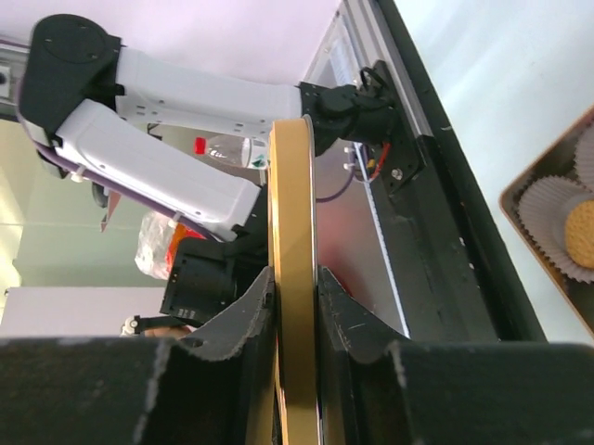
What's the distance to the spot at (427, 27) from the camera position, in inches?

Close to 17.7 inches.

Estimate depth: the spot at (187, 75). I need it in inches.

Around 15.1 inches.

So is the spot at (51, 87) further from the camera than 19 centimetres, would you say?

yes

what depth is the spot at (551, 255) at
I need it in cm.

About 26.3 centimetres from the camera.

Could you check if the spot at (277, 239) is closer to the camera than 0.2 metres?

yes

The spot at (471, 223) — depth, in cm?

About 37.7 centimetres from the camera.

